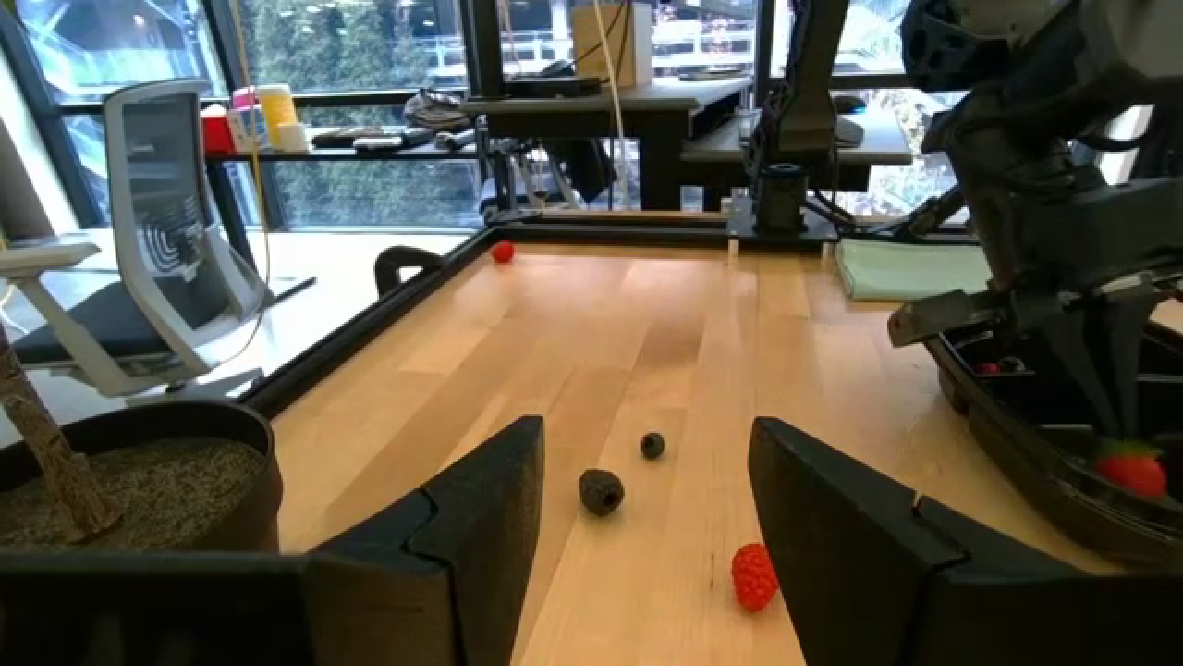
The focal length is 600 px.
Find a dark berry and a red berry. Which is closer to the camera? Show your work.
Dark berry: at (601, 491), depth ≈ 34.0 cm
Red berry: at (753, 574), depth ≈ 28.1 cm
Depths: 28.1 < 34.0
Closer: red berry
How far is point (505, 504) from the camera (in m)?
0.077
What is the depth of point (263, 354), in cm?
250.7
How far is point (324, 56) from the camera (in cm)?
312.9
